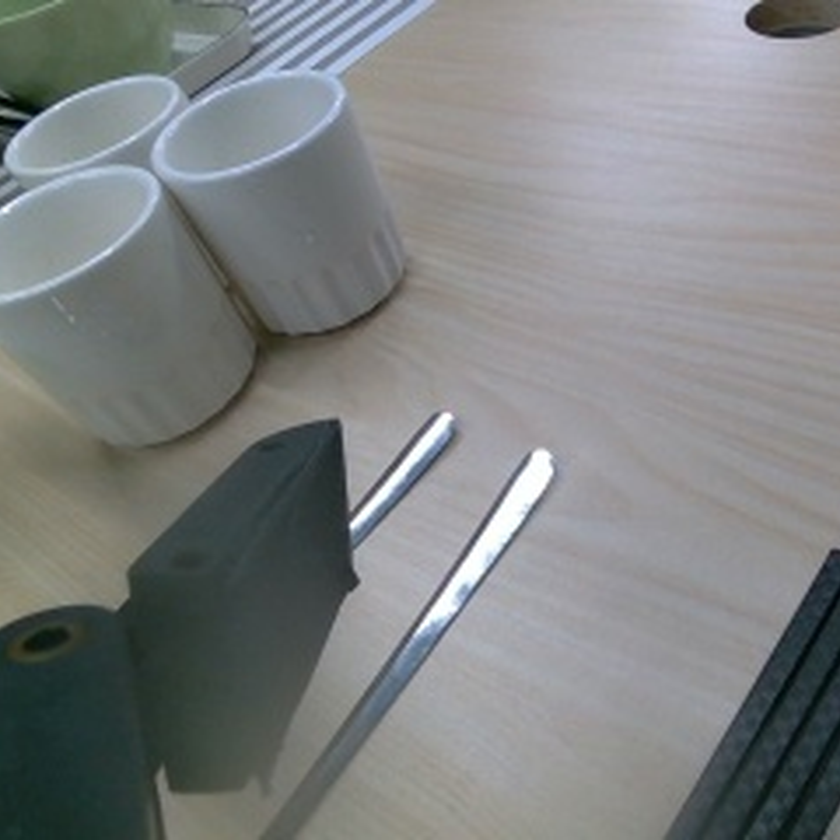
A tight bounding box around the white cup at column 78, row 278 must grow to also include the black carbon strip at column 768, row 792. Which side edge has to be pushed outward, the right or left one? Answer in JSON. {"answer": "right"}
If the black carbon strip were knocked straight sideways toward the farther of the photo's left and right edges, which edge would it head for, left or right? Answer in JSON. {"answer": "left"}
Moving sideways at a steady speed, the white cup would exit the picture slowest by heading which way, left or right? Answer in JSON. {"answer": "right"}
